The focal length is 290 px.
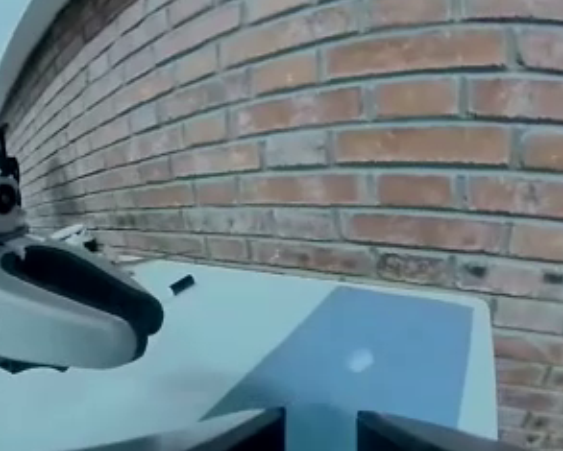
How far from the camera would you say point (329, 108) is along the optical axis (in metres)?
0.405

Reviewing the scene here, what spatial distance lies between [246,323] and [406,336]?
165 millimetres

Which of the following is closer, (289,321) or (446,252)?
(289,321)

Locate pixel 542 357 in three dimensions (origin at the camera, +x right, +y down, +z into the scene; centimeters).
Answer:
(40.3, 19.5, 31.1)

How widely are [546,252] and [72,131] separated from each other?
4.017 ft

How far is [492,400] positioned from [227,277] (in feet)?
1.189

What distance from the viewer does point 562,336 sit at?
289 mm

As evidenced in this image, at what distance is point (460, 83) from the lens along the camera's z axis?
302 millimetres

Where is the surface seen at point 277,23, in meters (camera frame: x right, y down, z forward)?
(-0.013, -0.305, 0.408)

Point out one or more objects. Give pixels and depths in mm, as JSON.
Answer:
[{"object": "book", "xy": [381, 359], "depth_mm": 209}]

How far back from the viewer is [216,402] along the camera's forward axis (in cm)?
20.1

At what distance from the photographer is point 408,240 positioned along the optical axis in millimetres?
395

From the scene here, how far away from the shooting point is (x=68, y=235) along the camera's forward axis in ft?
1.810

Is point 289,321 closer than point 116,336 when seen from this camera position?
No

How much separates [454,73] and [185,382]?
17.38 inches

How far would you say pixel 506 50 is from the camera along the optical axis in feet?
0.856

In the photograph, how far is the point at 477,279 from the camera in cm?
35.0

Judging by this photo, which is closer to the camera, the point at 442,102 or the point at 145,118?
the point at 442,102
